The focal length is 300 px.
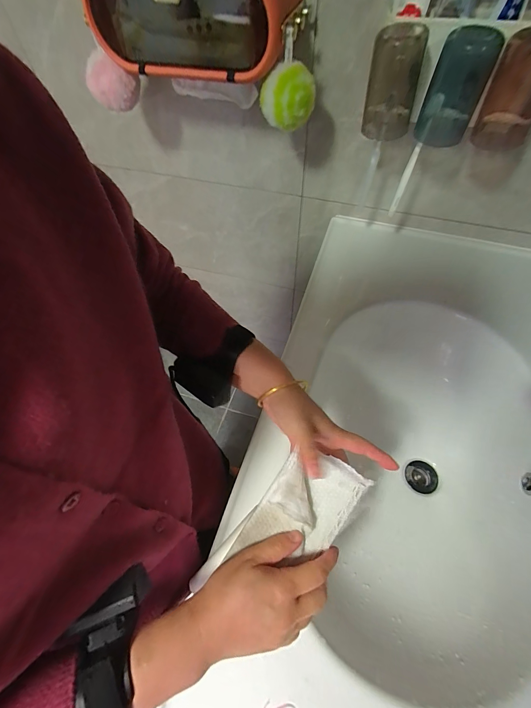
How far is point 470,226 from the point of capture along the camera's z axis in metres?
0.628

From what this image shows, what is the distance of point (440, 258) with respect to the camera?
66.7 cm

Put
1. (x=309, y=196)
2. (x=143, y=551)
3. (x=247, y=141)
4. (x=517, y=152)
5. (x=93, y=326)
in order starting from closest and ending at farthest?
(x=93, y=326) → (x=143, y=551) → (x=517, y=152) → (x=247, y=141) → (x=309, y=196)

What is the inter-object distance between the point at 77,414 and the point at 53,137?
154mm

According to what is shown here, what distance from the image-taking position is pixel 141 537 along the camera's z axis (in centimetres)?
27.5

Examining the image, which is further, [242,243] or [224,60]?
[242,243]

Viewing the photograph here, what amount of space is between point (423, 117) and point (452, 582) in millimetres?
695

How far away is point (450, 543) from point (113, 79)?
93.5 cm

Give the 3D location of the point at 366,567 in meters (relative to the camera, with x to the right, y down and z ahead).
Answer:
(0.156, 0.329, 0.467)

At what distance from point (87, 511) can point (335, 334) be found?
1.652 feet

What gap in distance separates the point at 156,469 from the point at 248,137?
0.642m

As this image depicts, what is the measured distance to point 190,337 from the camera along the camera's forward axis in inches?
13.09

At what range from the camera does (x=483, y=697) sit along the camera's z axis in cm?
31.2

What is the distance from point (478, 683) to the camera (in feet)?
1.073

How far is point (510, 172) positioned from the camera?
0.534 m

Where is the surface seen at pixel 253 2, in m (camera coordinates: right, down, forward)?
(-0.015, -0.434, 0.373)

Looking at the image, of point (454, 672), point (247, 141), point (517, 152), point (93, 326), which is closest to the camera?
point (93, 326)

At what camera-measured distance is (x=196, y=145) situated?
66.7 cm

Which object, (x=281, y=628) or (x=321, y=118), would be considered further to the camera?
(x=321, y=118)

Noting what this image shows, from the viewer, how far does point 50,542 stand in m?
0.179

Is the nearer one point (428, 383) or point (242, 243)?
point (428, 383)

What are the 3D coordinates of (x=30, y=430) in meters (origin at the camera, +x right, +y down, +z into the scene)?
(-0.122, 0.039, 0.157)

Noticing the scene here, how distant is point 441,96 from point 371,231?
11.47 inches
